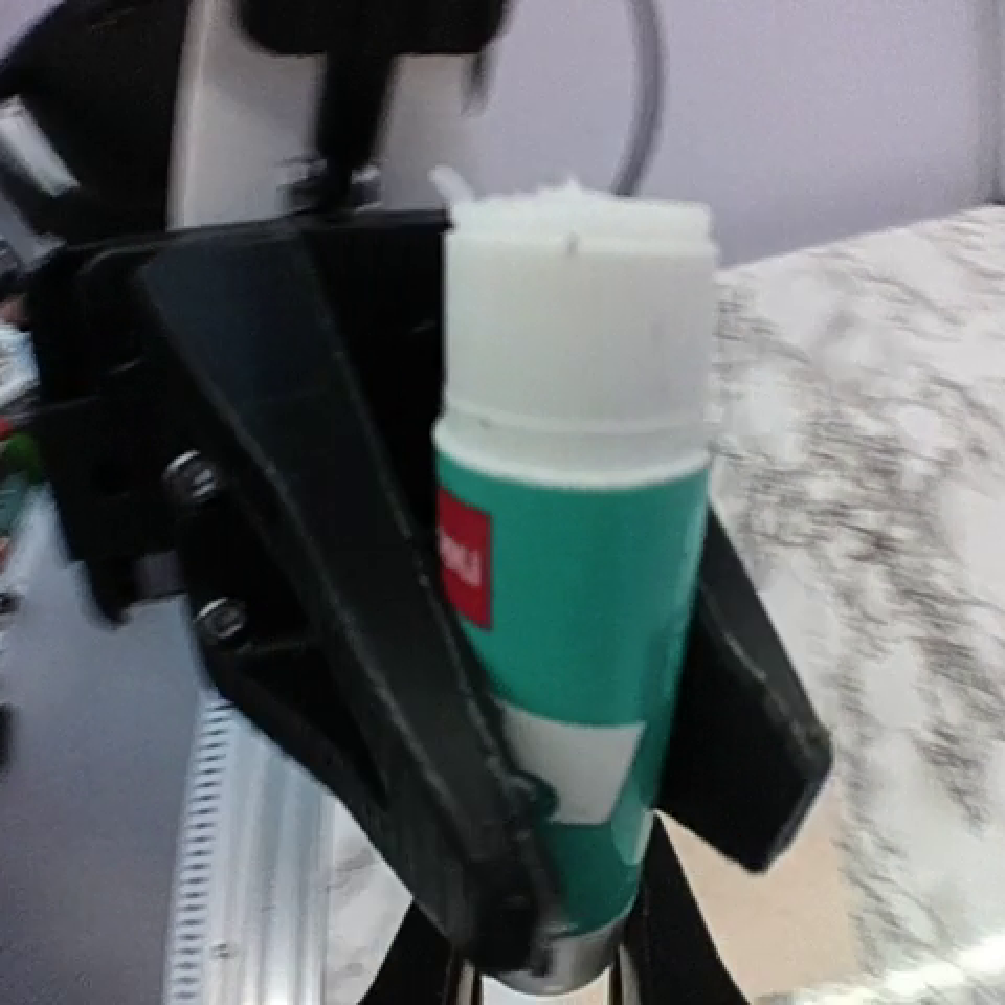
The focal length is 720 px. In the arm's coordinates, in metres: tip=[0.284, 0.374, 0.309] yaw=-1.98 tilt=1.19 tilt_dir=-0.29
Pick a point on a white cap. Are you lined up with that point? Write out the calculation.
White cap: pixel (581, 292)
Going straight down, the gripper lands at: (526, 864)
Error right in the image ≈ 0.026 m
Error up in the image ≈ 0.015 m
Image right, in the arm's axes = (cos(yaw), sin(yaw)) = (cos(-1.98), sin(-1.98)) = (-0.398, -0.917)
Image up, in the arm's axes = (-sin(yaw), cos(yaw)) = (0.917, -0.398)
Move = error right × image right + error up × image up = 0.026 × (-0.398, -0.917) + 0.015 × (0.917, -0.398) = (0.003, -0.030) m
Target = tip + move = (0.284, 0.374) + (0.003, -0.030) = (0.287, 0.344) m
Distance to move = √(0.003² + (-0.030)²) = 0.030 m
Lined up (within 0.02 m)? 0.030 ≥ 0.02, so no
